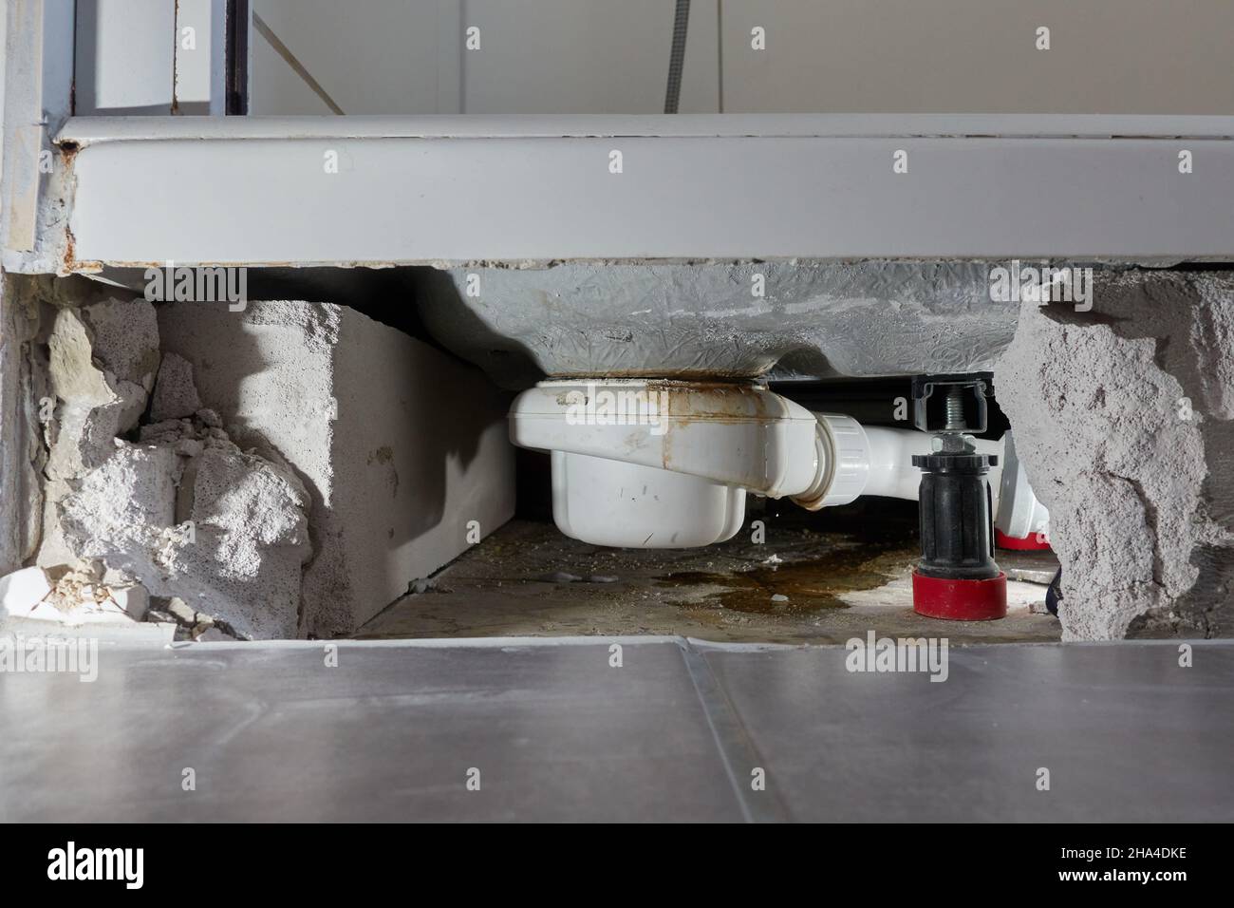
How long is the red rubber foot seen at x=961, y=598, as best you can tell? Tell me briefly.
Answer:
Roughly 0.049 m at its longest.
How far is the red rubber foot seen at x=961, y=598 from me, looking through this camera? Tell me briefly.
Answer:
About 0.447 m from the camera.
